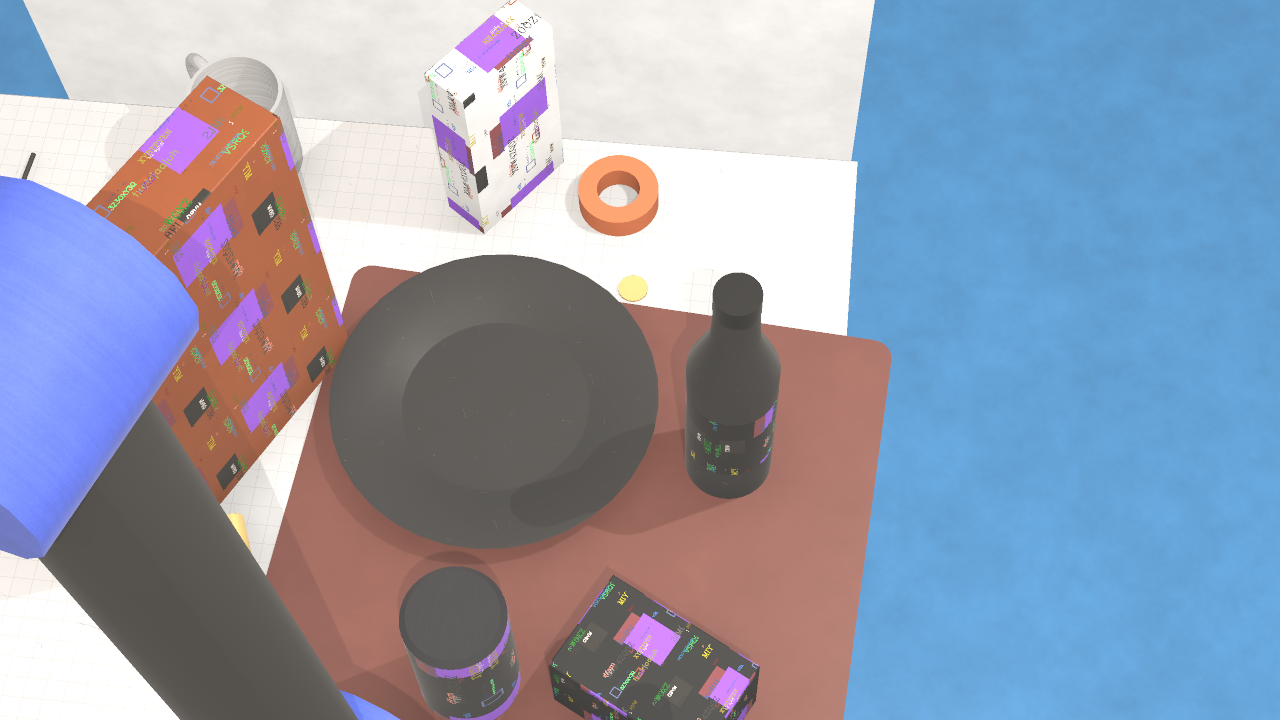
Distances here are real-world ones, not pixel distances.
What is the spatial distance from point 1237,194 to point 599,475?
1283mm

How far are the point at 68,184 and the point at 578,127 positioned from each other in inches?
21.45

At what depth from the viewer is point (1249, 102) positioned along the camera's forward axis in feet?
7.830

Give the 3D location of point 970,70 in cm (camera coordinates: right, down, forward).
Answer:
(41.5, -36.4, 241.6)

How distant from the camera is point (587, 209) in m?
1.417

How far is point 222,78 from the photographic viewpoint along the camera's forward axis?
4.655 feet

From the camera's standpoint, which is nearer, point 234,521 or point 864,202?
point 234,521

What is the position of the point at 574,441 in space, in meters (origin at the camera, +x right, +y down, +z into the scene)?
(-0.046, 0.057, 1.344)

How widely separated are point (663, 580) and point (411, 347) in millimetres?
251

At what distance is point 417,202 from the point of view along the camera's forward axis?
1.444m

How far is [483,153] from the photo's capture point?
134.9 centimetres

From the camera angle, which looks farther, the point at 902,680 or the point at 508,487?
the point at 902,680

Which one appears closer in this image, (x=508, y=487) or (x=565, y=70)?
(x=508, y=487)

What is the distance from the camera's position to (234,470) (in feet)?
4.336

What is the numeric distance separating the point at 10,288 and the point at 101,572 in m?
0.149

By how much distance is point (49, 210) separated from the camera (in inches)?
25.80

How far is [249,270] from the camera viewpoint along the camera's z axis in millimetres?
1197

